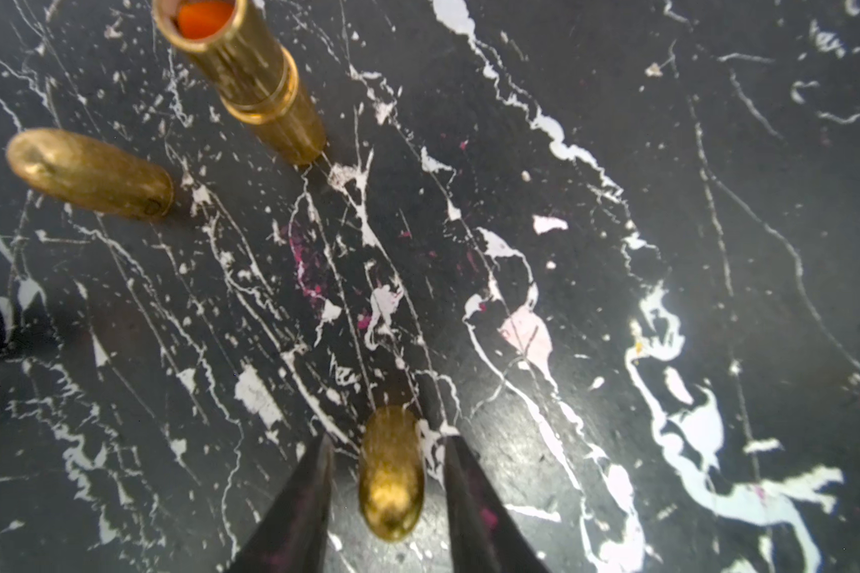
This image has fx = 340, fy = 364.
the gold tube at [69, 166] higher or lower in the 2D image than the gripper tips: higher
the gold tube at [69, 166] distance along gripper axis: 25 mm
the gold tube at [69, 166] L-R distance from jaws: left 82 mm
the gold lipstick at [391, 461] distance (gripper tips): 14 mm
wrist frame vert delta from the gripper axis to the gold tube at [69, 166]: up 70 mm
